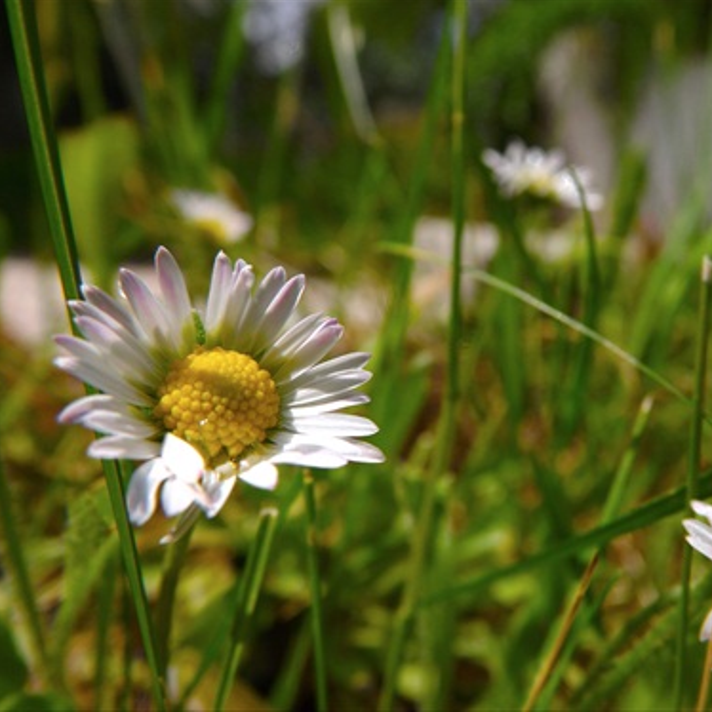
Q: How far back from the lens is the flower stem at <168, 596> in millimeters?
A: ~89 millimeters
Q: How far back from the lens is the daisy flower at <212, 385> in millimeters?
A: ~83 millimeters
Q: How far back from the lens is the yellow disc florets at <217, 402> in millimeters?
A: ~81 millimeters
